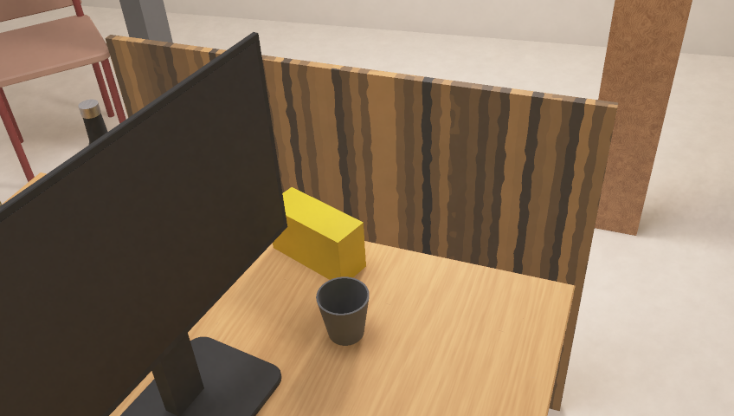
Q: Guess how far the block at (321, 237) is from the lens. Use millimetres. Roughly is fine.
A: 1176
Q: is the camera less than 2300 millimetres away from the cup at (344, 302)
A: Yes.
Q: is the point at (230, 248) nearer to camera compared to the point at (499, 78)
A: Yes.
